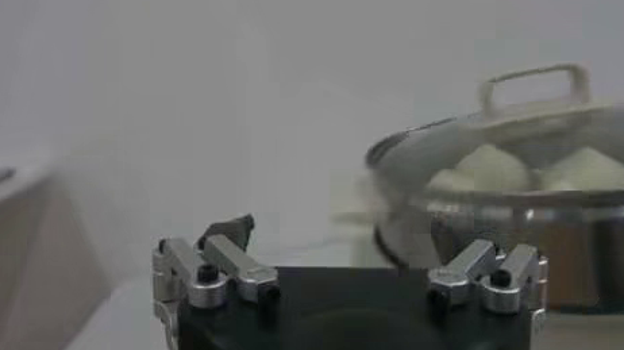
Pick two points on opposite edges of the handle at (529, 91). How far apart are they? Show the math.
Real span ~ 18.1 cm
Opposite edges: (480, 98), (587, 83)
Span in pixels = sqrt((587 - 480)**2 + (98 - 83)**2) = 108 px
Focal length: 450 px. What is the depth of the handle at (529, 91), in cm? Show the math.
Distance from the camera = focal length * real span / span in pixels = 450 * 18.1 / 108 = 75.4 cm
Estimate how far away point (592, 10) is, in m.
0.717
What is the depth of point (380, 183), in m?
0.360
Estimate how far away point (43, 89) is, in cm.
70.3
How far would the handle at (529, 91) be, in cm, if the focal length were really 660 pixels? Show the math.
Distance from the camera = focal length * real span / span in pixels = 660 * 18.1 / 108 = 110.6 cm
